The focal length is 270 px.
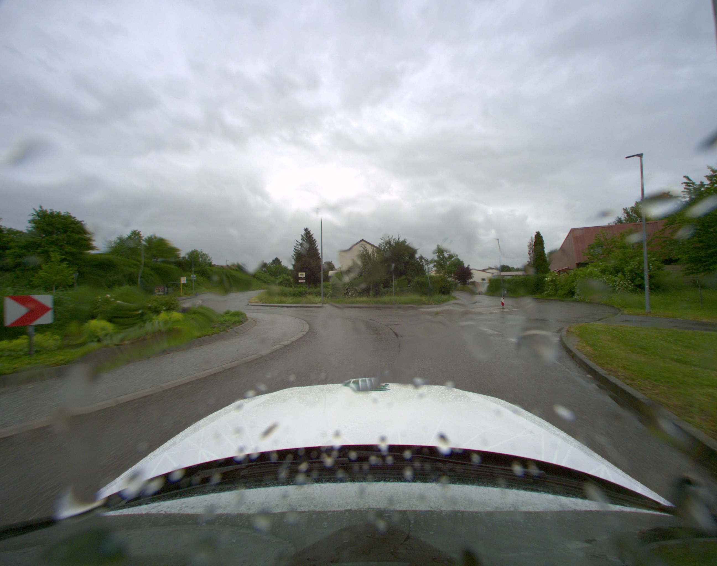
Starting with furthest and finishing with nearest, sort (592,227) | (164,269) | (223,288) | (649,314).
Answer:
(223,288) > (164,269) > (592,227) > (649,314)

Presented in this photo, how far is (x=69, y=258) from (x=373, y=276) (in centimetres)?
3445

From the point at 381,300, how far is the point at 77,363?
1910 centimetres

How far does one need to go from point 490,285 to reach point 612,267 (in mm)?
22723

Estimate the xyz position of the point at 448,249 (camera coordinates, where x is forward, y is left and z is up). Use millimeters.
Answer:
(79577, -25190, 9250)

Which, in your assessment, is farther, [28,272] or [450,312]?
[28,272]

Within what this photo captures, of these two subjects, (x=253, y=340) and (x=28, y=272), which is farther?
(x=28, y=272)

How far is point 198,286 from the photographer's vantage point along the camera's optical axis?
5881cm

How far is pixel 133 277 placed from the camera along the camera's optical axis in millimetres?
38250

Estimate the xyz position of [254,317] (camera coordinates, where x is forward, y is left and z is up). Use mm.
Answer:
(12007, 4856, -1613)

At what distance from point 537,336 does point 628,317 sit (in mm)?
8331

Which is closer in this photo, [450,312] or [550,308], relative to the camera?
[450,312]

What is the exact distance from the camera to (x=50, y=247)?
96.9ft

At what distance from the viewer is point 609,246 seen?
1022 inches

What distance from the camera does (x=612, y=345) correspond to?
5.93 metres

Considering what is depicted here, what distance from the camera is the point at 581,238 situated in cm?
3120

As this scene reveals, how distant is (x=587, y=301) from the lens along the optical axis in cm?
2190

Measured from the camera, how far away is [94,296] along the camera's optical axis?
332 inches

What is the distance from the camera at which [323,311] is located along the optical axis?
15.4 meters

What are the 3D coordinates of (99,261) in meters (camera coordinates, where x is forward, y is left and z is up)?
(36.40, 35.79, 2.70)

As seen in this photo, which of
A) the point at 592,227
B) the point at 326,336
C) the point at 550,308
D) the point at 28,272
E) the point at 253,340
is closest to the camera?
the point at 253,340

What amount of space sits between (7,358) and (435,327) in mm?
9763

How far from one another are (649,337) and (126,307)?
1457 centimetres
